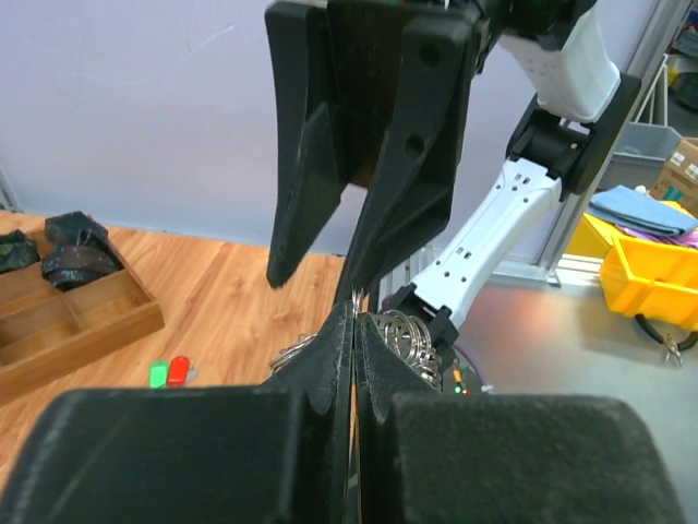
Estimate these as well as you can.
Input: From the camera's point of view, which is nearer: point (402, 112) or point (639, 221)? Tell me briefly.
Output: That would be point (402, 112).
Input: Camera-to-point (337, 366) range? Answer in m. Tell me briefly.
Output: Point (337, 366) sits about 0.092 metres away.
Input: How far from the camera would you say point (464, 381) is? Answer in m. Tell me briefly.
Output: Its depth is about 0.556 metres.
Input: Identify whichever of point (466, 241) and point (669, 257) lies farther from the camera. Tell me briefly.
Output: Point (669, 257) lies farther out.
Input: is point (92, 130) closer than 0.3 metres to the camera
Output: No
